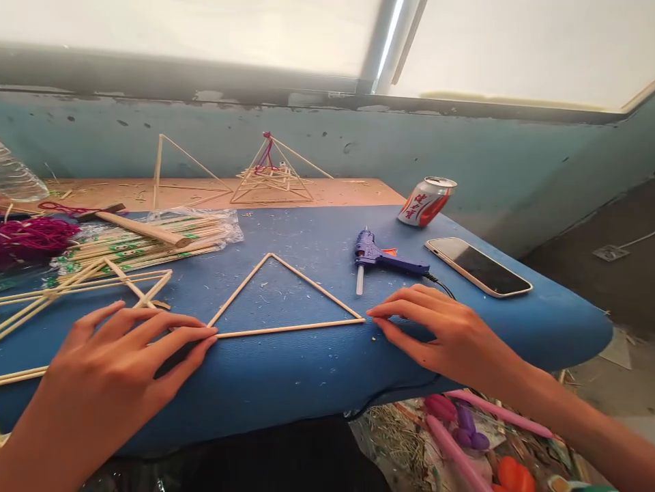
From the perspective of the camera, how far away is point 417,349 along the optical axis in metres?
0.208

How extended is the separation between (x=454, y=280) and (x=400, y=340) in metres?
0.186

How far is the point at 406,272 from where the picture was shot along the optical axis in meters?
0.345

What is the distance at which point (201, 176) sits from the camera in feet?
1.926

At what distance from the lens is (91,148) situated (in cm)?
44.8

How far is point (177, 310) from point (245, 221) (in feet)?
0.785

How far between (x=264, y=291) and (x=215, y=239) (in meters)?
0.147

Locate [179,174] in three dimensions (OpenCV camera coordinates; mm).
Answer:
(-419, -268, 561)

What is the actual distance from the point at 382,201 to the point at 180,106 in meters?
0.548

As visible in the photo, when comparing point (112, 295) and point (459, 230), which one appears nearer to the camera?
point (112, 295)

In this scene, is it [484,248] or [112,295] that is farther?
[484,248]

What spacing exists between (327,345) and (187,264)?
0.237 meters

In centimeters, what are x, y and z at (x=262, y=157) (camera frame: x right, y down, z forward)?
(-14.1, -25.0, 44.7)

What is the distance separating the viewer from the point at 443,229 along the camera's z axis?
488mm

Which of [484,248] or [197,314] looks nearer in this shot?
[197,314]

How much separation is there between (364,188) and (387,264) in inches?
15.08

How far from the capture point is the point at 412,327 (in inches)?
9.10

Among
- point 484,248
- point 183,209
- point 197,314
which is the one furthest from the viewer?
point 484,248

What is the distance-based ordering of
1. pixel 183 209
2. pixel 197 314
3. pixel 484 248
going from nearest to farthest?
pixel 197 314 → pixel 183 209 → pixel 484 248

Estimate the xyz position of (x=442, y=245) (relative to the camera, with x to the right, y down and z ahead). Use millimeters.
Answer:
(196, -1, 405)

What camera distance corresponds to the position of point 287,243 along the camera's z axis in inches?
14.31

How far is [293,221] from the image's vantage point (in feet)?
1.388

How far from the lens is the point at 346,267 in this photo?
0.335 m
